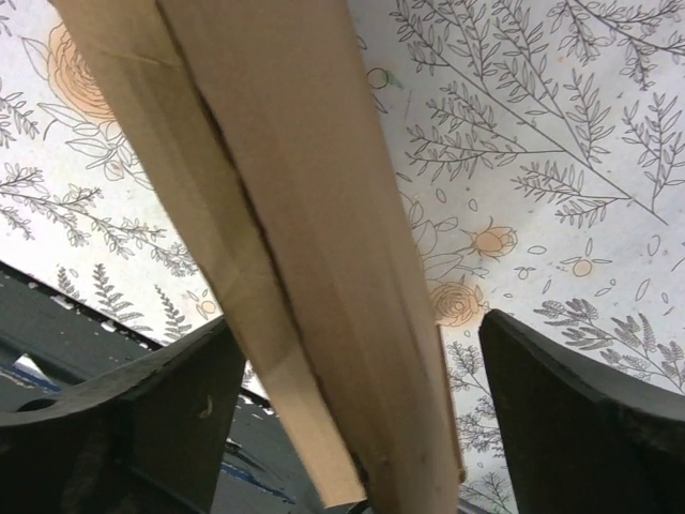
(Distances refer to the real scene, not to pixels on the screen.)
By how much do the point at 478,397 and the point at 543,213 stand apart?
11.5 cm

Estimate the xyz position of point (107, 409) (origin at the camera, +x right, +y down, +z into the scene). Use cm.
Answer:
(-3.7, 2.4, 7.5)

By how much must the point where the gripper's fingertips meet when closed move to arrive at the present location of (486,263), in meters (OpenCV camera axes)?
(0.063, -0.017, 0.072)

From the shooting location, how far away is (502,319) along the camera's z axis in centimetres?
13.1

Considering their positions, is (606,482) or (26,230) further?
(26,230)

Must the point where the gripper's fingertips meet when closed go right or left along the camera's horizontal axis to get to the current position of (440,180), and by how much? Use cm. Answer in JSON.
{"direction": "right", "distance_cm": 3.6}

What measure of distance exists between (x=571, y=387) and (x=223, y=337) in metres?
0.087

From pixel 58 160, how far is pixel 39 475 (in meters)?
0.188

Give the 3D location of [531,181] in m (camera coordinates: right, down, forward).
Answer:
(0.084, -0.033, 0.200)

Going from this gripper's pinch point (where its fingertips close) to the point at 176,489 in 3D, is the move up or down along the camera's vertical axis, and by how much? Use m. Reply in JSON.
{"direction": "down", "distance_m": 0.029}

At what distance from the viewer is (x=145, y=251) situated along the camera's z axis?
0.751 ft

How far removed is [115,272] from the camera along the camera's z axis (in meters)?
0.236

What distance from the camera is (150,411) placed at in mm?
86

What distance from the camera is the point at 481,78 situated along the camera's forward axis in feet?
0.598

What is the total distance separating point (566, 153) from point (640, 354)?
0.126m

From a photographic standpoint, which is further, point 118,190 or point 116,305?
point 116,305

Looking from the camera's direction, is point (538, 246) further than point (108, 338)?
No

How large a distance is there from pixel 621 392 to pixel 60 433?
0.087m

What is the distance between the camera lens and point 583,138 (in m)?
0.190

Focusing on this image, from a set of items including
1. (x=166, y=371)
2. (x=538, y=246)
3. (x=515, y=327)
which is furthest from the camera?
(x=538, y=246)

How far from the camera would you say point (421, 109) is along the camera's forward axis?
0.189m

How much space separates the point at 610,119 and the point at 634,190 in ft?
0.117

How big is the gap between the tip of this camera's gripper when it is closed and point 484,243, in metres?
0.093

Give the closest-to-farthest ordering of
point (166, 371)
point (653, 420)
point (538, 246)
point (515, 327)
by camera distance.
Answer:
point (653, 420)
point (166, 371)
point (515, 327)
point (538, 246)

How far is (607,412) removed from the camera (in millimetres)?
70

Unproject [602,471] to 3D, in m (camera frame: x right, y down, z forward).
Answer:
(0.042, 0.035, 0.072)

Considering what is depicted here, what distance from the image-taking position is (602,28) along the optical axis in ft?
0.559
